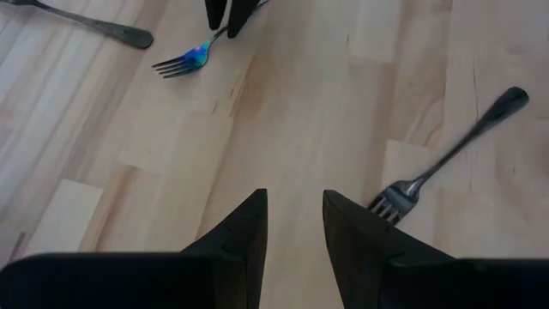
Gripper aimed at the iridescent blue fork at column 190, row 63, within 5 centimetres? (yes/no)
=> No
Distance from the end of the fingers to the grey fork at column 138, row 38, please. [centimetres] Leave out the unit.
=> 28
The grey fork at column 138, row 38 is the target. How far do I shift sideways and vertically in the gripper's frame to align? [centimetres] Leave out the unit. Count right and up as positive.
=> (-15, 7)
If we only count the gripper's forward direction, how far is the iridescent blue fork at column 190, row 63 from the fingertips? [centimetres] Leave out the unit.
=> 19
